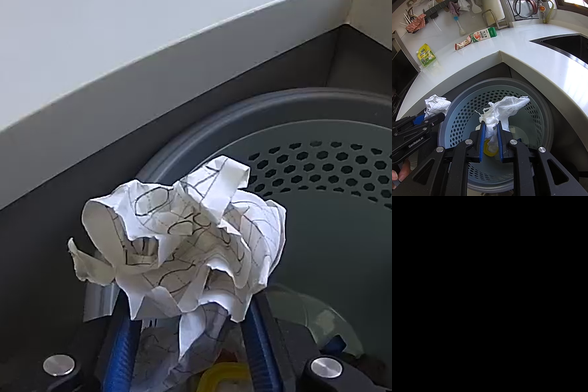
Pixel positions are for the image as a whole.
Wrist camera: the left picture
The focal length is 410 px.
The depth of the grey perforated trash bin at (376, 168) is 27.0 centimeters.
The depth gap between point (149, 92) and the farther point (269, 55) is 3.9 centimeters.
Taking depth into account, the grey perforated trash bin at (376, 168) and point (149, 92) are 18.0 centimeters apart.
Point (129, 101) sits 16.6 centimeters from the camera.
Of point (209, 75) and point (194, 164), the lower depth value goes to point (209, 75).
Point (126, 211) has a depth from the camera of 10.2 centimeters.
